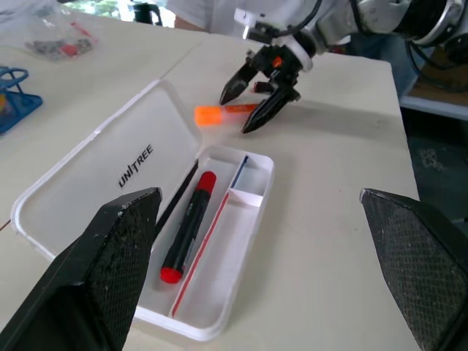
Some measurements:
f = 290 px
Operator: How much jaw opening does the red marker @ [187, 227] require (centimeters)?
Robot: 1.6 centimeters
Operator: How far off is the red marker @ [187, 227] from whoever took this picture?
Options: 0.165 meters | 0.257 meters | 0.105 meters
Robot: 0.257 meters
